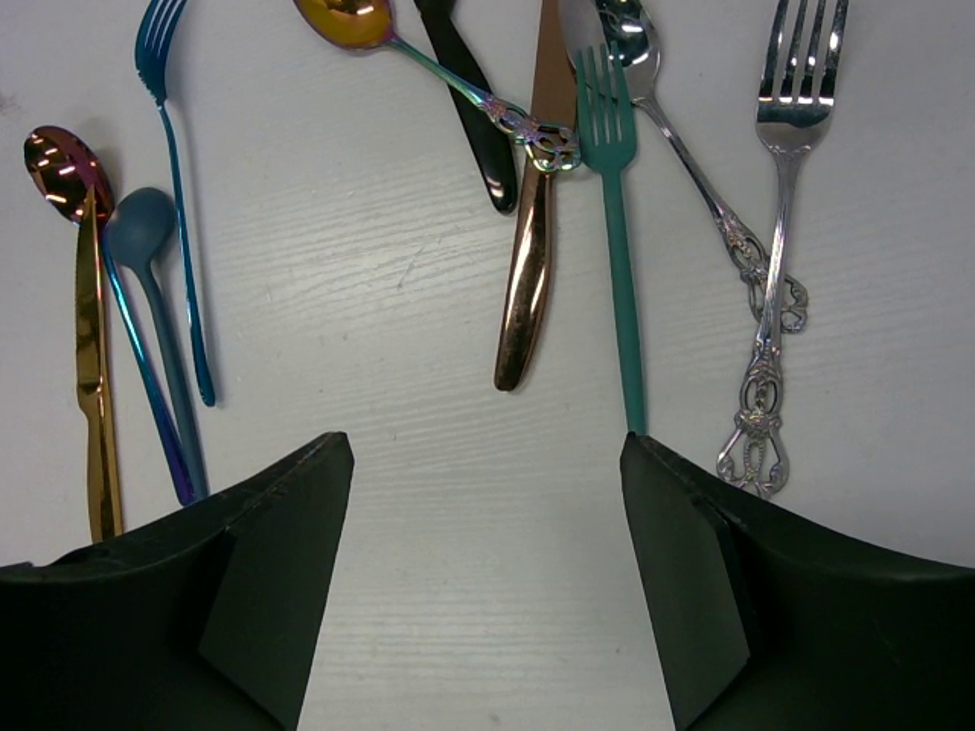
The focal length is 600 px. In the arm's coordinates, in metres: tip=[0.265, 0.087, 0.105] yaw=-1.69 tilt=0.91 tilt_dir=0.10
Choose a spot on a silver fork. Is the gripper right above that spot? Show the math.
Silver fork: pixel (794, 102)
Spot straight below the gripper: (554, 418)
Offset right in the picture ≈ 0.093 m
Offset up in the picture ≈ 0.119 m
Picture right, in the arm's axes = (cos(yaw), sin(yaw)) = (cos(-1.69), sin(-1.69)) = (-0.119, -0.993)
Picture up, in the arm's axes = (-sin(yaw), cos(yaw)) = (0.993, -0.119)
Move = offset right · picture right + offset up · picture up = 0.093 · (-0.119, -0.993) + 0.119 · (0.993, -0.119) = (0.107, -0.107) m
Target = tip + move = (0.265, 0.087) + (0.107, -0.107) = (0.372, -0.020) m
Distance to move = √(0.107² + (-0.107)²) = 0.151 m
Lined up (within 0.02 m)? 0.151 ≥ 0.02, so no
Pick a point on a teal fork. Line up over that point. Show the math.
Teal fork: pixel (607, 130)
Spot straight below the gripper: (554, 418)
Offset right in the picture ≈ 0.023 m
Offset up in the picture ≈ 0.117 m
Picture right, in the arm's axes = (cos(yaw), sin(yaw)) = (cos(-1.69), sin(-1.69)) = (-0.119, -0.993)
Picture up, in the arm's axes = (-sin(yaw), cos(yaw)) = (0.993, -0.119)
Move = offset right · picture right + offset up · picture up = 0.023 · (-0.119, -0.993) + 0.117 · (0.993, -0.119) = (0.113, -0.037) m
Target = tip + move = (0.265, 0.087) + (0.113, -0.037) = (0.378, 0.050) m
Distance to move = √(0.113² + (-0.037)²) = 0.119 m
Already lined up (within 0.02 m)? 0.119 ≥ 0.02, so no
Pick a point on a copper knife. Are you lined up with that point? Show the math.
Copper knife: pixel (553, 98)
Spot straight below the gripper: (554, 418)
Offset right in the picture ≈ 0.002 m
Offset up in the picture ≈ 0.133 m
Picture right, in the arm's axes = (cos(yaw), sin(yaw)) = (cos(-1.69), sin(-1.69)) = (-0.119, -0.993)
Picture up, in the arm's axes = (-sin(yaw), cos(yaw)) = (0.993, -0.119)
Move = offset right · picture right + offset up · picture up = 0.002 · (-0.119, -0.993) + 0.133 · (0.993, -0.119) = (0.132, -0.018) m
Target = tip + move = (0.265, 0.087) + (0.132, -0.018) = (0.397, 0.069) m
Distance to move = √(0.132² + (-0.018)²) = 0.133 m
Lined up (within 0.02 m)? 0.133 ≥ 0.02, so no
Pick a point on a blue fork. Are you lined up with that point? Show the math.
Blue fork: pixel (157, 29)
Spot straight below the gripper: (554, 418)
Offset right in the picture ≈ -0.196 m
Offset up in the picture ≈ 0.194 m
Picture right, in the arm's axes = (cos(yaw), sin(yaw)) = (cos(-1.69), sin(-1.69)) = (-0.119, -0.993)
Picture up, in the arm's axes = (-sin(yaw), cos(yaw)) = (0.993, -0.119)
Move = offset right · picture right + offset up · picture up = -0.196 · (-0.119, -0.993) + 0.194 · (0.993, -0.119) = (0.216, 0.172) m
Target = tip + move = (0.265, 0.087) + (0.216, 0.172) = (0.481, 0.259) m
Distance to move = √(0.216² + 0.172²) = 0.276 m
Lined up (within 0.02 m)? 0.276 ≥ 0.02, so no
